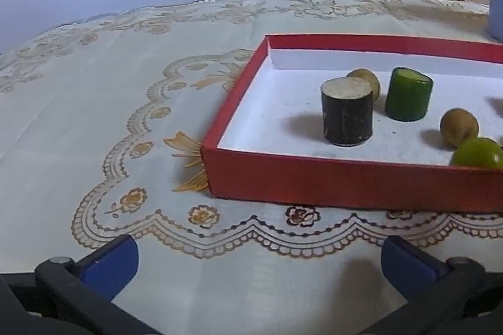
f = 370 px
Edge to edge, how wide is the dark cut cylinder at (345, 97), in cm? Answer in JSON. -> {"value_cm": 3.1}
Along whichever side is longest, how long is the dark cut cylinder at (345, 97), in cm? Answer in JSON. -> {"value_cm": 4.5}
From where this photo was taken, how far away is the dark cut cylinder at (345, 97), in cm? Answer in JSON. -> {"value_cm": 21.5}
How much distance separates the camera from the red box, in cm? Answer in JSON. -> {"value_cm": 18.9}
